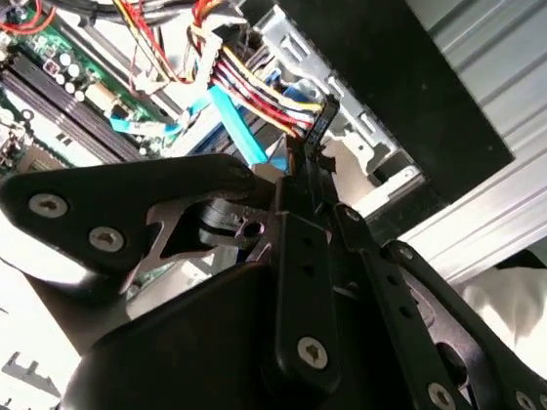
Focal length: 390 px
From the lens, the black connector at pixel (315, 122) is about 0.155 m away.
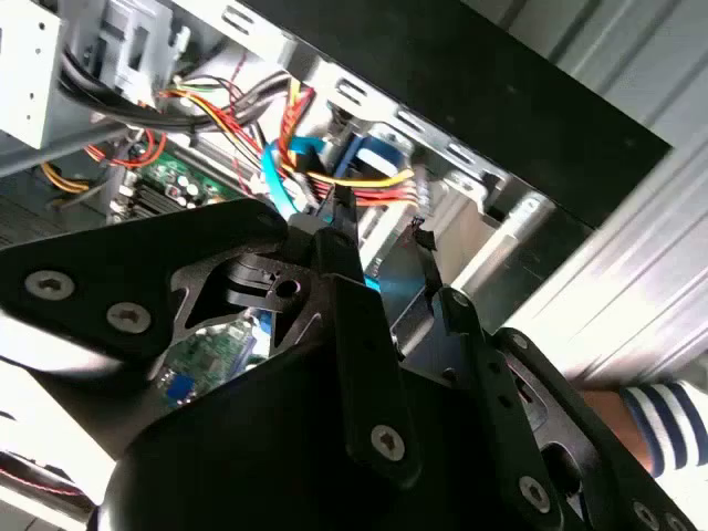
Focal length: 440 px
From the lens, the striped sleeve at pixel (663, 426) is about 0.389 m away.
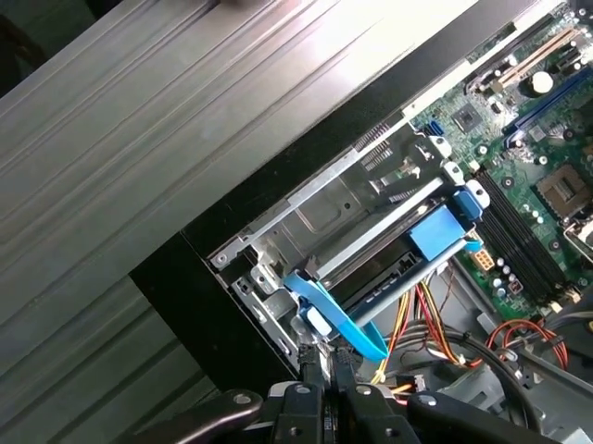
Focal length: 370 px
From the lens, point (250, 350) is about 0.186 m away.
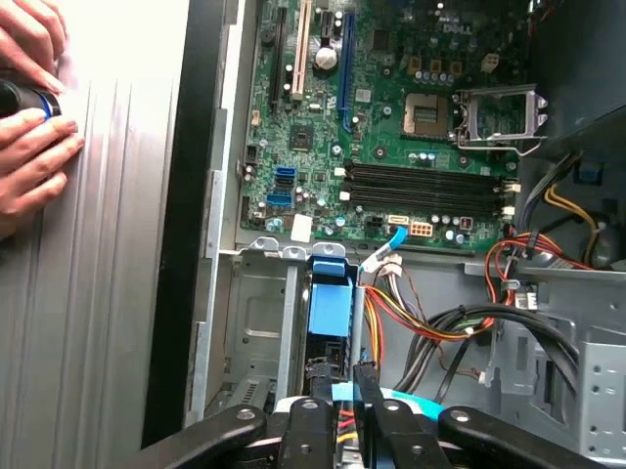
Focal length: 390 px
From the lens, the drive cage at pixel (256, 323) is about 0.359 m away.
